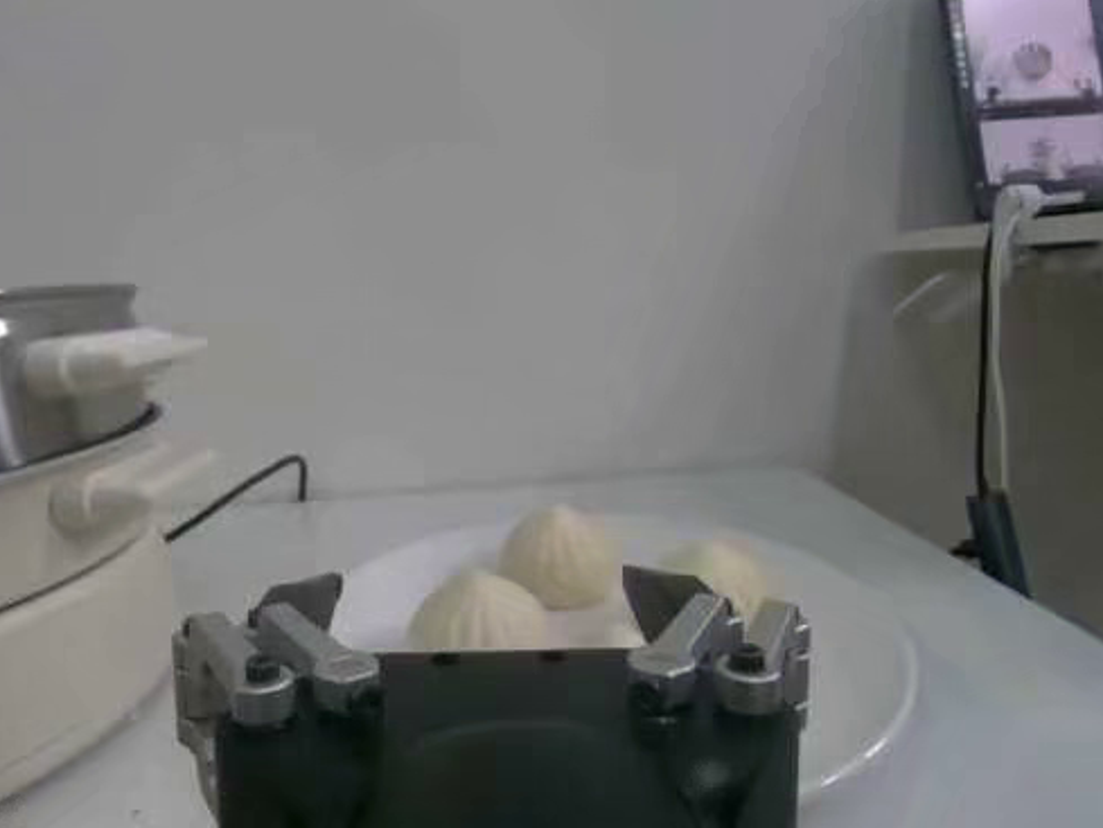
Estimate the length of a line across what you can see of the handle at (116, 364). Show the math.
Physical span: about 2.4 cm
Edges: (113, 333), (119, 386)
Span in pixels = sqrt((119 - 113)^2 + (386 - 333)^2) = 53 px
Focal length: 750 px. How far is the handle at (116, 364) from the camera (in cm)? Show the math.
Depth = focal length * physical span / span in pixels = 750 * 2.4 / 53 = 34.0 cm
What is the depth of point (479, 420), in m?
0.744
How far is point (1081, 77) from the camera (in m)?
0.646
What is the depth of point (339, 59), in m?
0.671
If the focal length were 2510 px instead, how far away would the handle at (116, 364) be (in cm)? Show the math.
Depth = focal length * physical span / span in pixels = 2510 * 2.4 / 53 = 113.7 cm
